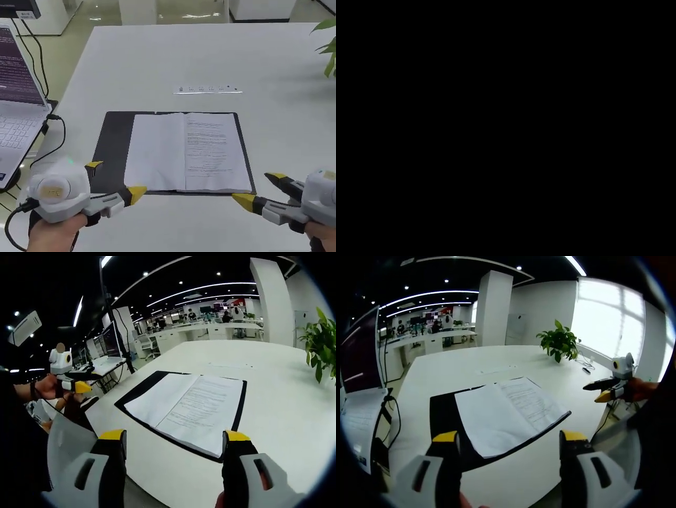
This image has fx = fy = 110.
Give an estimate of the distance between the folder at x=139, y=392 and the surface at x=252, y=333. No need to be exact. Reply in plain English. The 3D distance between the folder at x=139, y=392 and the surface at x=252, y=333 comes to 514 centimetres.
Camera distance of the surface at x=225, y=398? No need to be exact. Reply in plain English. The z-distance from the camera to the surface at x=225, y=398 is 32 centimetres.
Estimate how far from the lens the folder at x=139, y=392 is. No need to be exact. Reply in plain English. In camera coordinates, the folder at x=139, y=392 has a depth of 50 centimetres.
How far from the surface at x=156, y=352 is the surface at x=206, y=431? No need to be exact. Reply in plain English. Going straight from the surface at x=206, y=431 to the surface at x=156, y=352 covers 344 centimetres.
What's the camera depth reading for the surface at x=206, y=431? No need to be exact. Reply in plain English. Relative to the camera, the surface at x=206, y=431 sits at a depth of 24 centimetres.
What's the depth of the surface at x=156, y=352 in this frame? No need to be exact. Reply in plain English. Seen from the camera, the surface at x=156, y=352 lies at a depth of 343 centimetres.
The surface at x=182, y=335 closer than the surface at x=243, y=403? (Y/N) N.
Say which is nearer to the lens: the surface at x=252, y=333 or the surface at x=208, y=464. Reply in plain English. Between the surface at x=252, y=333 and the surface at x=208, y=464, the lens is nearest to the surface at x=208, y=464.
